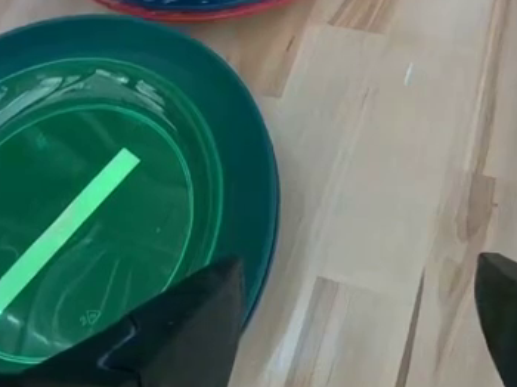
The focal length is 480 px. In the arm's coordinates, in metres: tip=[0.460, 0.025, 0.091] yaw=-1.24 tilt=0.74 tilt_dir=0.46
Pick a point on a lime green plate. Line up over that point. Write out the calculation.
Lime green plate: at (36, 251)
Going straight down, the gripper lands at: (381, 325)
Error right in the picture: about -0.155 m
Error up in the picture: about 0.032 m
Picture right, in the arm's axes = (cos(yaw), sin(yaw)) = (cos(-1.24), sin(-1.24)) = (0.325, -0.946)
Picture up, in the arm's axes = (-sin(yaw), cos(yaw)) = (0.946, 0.325)
Move = error right * picture right + error up * picture up = -0.155 * (0.325, -0.946) + 0.032 * (0.946, 0.325) = (-0.020, 0.157) m
New position = tip + move = (0.460, 0.025) + (-0.020, 0.157) = (0.440, 0.182) m
Distance to move = sqrt((-0.020)^2 + 0.157^2) = 0.158 m
Lined up before moving (within 0.02 m)? 0.158 >= 0.02, so no
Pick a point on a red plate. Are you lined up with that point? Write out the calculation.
Red plate: at (247, 6)
Going straight down, the gripper lands at: (381, 325)
Error right in the picture: about -0.061 m
Error up in the picture: about 0.154 m
Picture right, in the arm's axes = (cos(yaw), sin(yaw)) = (cos(-1.24), sin(-1.24)) = (0.325, -0.946)
Picture up, in the arm's axes = (-sin(yaw), cos(yaw)) = (0.946, 0.325)
Move = error right * picture right + error up * picture up = -0.061 * (0.325, -0.946) + 0.154 * (0.946, 0.325) = (0.126, 0.108) m
New position = tip + move = (0.460, 0.025) + (0.126, 0.108) = (0.586, 0.133) m
Distance to move = sqrt(0.126^2 + 0.108^2) = 0.166 m
Lined up (within 0.02 m)? 0.166 >= 0.02, so no
